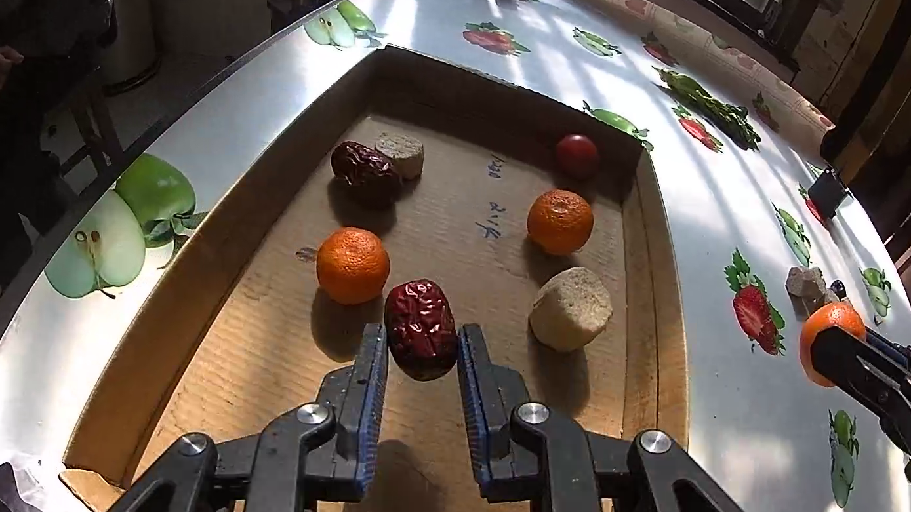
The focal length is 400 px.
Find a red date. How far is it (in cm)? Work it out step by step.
Position in the image: (420, 328)
Edge pixels: (410, 281), (431, 379)
Apparent size = √((431 - 410)² + (379 - 281)²) = 100 px
Actual size ≈ 3.1 cm
Depth = focal length · actual size / apparent size = 400 · 3.1 / 100 = 12.4 cm
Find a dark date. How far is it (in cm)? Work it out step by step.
Position in the image: (363, 170)
Edge pixels: (339, 145), (393, 198)
Apparent size = √((393 - 339)² + (198 - 145)²) = 76 px
Actual size ≈ 4.0 cm
Depth = focal length · actual size / apparent size = 400 · 4.0 / 76 = 21.1 cm
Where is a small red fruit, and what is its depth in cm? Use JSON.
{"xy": [576, 155], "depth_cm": 24.5}
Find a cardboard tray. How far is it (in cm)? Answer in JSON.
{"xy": [637, 286], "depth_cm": 20.3}
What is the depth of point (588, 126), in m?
0.255
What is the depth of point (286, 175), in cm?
19.5
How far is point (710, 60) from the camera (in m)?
0.549
